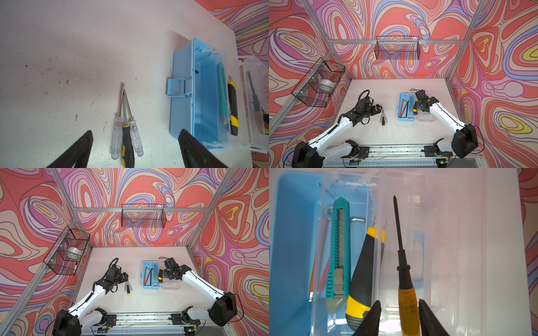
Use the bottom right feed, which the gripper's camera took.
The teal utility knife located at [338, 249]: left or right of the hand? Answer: left
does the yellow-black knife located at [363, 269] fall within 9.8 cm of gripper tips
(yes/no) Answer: Yes
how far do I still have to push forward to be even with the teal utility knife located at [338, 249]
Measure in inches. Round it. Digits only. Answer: 3
